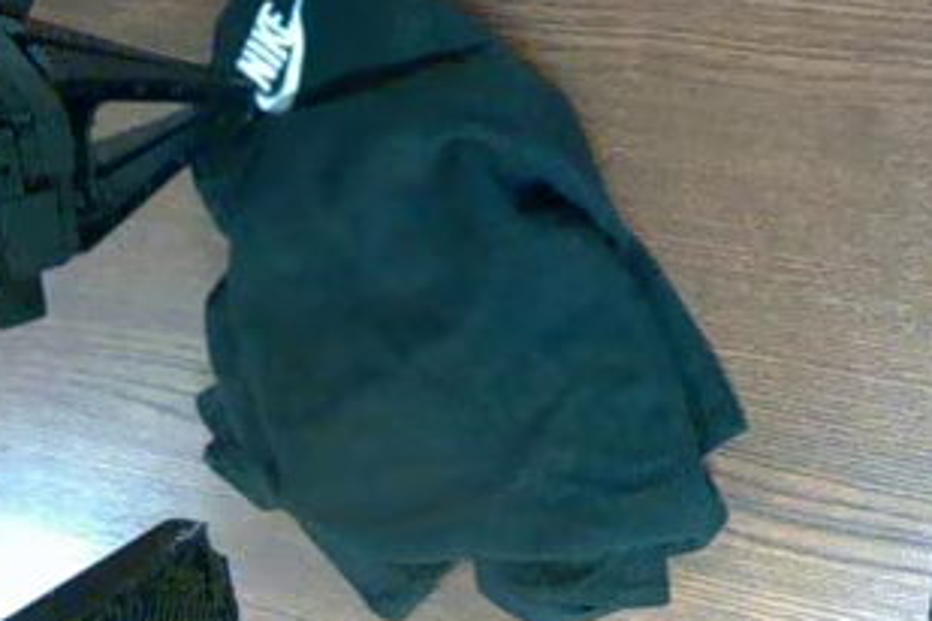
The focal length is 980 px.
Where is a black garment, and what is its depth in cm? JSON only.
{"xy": [475, 405], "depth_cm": 32.7}
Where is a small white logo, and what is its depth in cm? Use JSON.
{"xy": [272, 49], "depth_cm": 35.2}
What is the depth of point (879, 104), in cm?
35.8
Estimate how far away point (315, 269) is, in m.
0.33
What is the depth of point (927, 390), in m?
0.35
